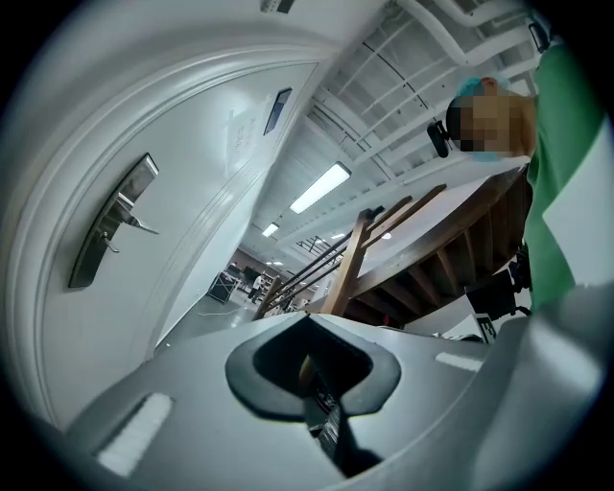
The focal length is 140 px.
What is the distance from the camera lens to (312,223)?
9.271ft

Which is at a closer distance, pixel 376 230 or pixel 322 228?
pixel 376 230

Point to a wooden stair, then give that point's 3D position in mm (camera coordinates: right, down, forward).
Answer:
(355, 258), at (488, 142, 1411)

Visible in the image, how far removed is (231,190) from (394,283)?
1.592 m

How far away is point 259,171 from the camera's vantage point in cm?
115.5

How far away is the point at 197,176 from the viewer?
16.48 inches

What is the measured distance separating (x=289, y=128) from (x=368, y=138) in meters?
0.634

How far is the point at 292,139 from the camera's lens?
1512mm

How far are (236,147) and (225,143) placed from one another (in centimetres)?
10.7

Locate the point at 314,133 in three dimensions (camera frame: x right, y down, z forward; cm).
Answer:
(7.8, -121.2, 135.3)

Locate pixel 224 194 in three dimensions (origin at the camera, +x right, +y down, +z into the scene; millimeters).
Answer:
(-496, -304, 781)

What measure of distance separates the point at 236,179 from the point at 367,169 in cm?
137.3

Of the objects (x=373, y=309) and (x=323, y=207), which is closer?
(x=373, y=309)

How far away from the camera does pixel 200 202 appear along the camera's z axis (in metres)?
0.568

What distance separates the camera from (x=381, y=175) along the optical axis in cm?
143.9

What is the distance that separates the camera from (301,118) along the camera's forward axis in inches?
39.80

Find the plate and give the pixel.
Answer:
[111, 225]

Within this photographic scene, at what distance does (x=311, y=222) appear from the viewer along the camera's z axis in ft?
9.513

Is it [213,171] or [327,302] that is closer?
[213,171]
